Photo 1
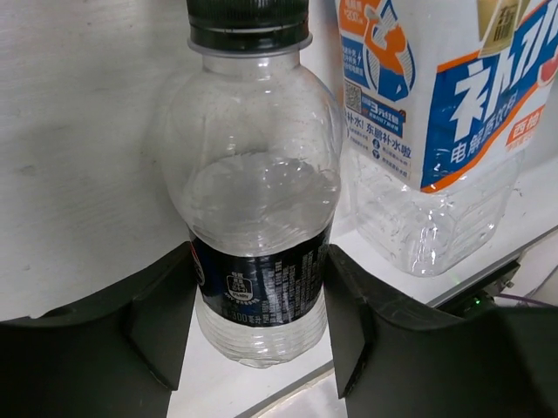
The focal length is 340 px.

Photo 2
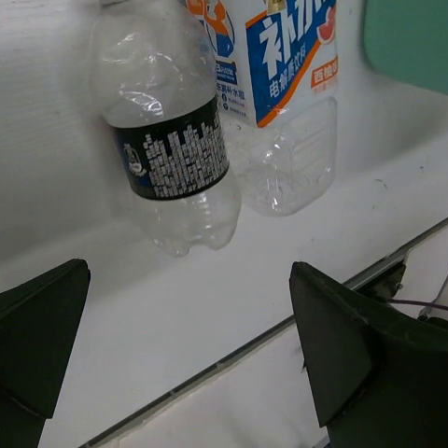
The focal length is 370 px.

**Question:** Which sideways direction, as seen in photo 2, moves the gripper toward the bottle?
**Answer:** Left

